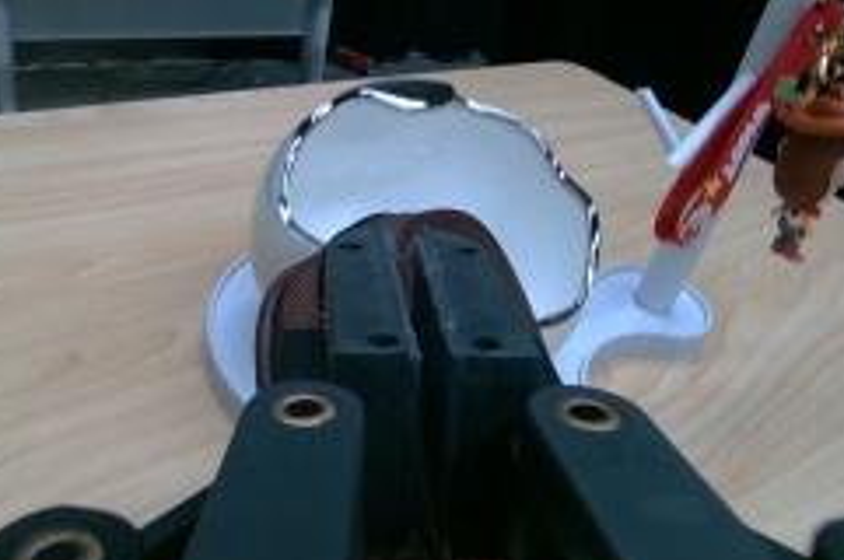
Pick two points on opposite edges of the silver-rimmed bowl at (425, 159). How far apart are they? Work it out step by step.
Real span ≈ 13.2 cm
Opposite edges: (267, 175), (598, 213)
Span in pixels = √((598 - 267)² + (213 - 175)²) = 333 px
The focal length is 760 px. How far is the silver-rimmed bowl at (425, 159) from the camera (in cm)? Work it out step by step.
Distance from the camera = focal length · real span / span in pixels = 760 · 13.2 / 333 = 30.1 cm
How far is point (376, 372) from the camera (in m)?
0.081
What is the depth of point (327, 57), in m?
2.302
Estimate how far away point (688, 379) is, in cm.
36.2
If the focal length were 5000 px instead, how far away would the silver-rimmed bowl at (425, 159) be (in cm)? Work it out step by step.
Distance from the camera = focal length · real span / span in pixels = 5000 · 13.2 / 333 = 198.2 cm
